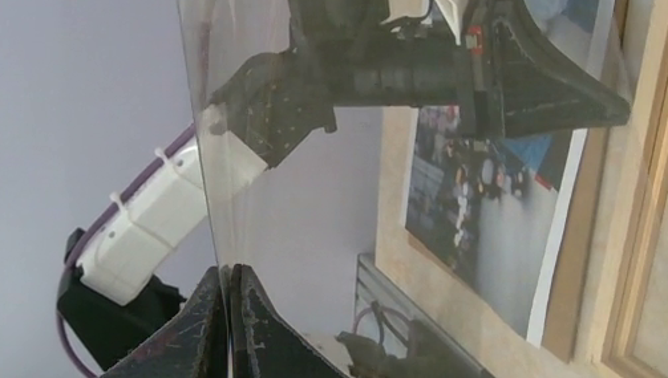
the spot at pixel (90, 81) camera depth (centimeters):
77
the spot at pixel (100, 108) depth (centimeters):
78
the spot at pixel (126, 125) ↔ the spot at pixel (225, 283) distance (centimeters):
74
